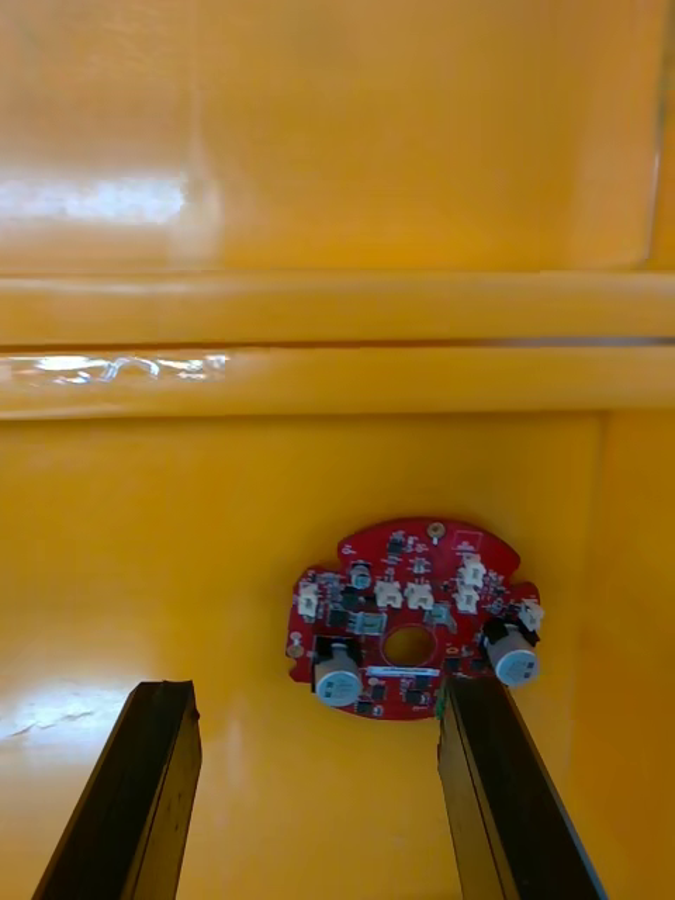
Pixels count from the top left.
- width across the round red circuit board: 0.090 m.
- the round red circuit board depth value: 0.200 m.
